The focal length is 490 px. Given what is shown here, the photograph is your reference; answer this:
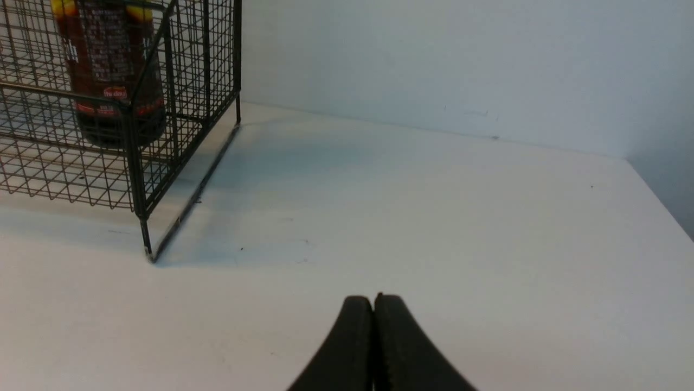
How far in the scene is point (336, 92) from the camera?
585mm

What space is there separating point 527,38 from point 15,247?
1.659ft

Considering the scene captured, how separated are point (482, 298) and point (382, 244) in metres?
0.092

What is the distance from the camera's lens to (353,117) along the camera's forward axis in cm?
60.2

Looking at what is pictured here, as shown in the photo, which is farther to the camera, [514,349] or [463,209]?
[463,209]

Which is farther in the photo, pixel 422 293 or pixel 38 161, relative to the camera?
pixel 38 161

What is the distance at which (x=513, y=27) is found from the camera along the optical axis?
1.716ft

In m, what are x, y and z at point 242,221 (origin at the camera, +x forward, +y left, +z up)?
(0.413, 0.096, -0.015)

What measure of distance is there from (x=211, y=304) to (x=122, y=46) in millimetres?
187

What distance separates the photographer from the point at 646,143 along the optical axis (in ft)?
1.929

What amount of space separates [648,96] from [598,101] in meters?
0.053

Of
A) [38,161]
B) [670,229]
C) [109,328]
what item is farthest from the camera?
[670,229]

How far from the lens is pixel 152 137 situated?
0.383 m

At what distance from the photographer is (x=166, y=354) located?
29.7 centimetres

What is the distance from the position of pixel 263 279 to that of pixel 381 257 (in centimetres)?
9.7

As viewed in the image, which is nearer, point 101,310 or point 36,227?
point 101,310

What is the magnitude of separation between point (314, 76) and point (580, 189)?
322 millimetres

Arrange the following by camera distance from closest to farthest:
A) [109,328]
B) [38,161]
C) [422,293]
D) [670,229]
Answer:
1. [109,328]
2. [422,293]
3. [38,161]
4. [670,229]

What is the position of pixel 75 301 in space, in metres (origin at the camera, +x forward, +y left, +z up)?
(0.321, 0.183, -0.063)

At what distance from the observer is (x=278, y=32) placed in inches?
21.59

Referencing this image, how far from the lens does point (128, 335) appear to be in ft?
1.001

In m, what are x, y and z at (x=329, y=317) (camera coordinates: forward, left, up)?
(0.339, 0.019, -0.078)

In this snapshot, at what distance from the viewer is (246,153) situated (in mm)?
504
